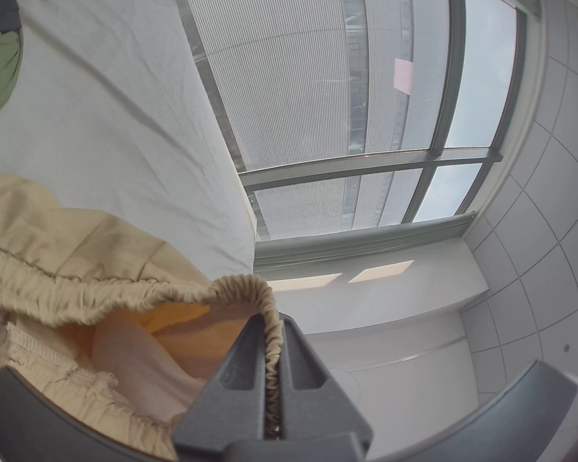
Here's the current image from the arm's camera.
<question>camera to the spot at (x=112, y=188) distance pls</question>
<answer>0.295 m</answer>
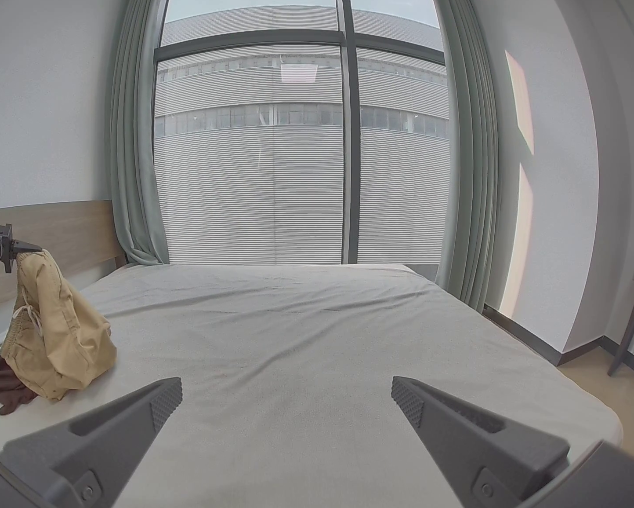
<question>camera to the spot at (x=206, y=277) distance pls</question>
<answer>1.150 m</answer>
